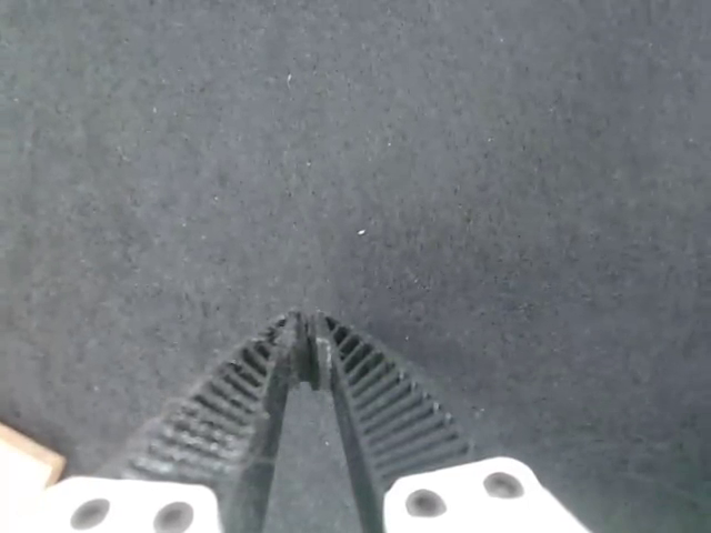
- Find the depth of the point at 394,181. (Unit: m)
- It's 0.141m away.
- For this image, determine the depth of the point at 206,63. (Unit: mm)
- It's about 143mm away.
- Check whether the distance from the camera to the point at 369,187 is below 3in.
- No.
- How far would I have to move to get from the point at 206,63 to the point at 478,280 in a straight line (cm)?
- Close to 9.8cm.
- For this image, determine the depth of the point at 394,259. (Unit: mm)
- Its depth is about 141mm.
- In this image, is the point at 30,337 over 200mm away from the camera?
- No.
